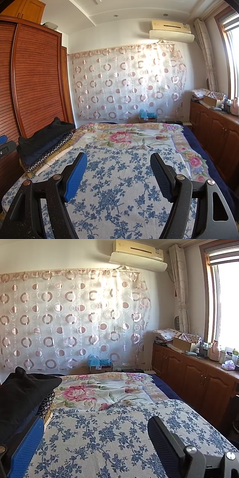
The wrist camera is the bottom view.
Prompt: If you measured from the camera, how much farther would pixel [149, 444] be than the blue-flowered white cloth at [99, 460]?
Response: 0.06m

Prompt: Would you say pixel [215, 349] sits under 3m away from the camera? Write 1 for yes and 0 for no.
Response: 1

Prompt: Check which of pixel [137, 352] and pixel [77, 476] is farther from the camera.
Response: Pixel [137, 352]

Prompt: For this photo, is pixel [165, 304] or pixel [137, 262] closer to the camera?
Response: Pixel [137, 262]

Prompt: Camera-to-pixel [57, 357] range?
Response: 1.94m

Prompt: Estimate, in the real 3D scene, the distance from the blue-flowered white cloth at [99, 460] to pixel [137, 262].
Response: 2.24m

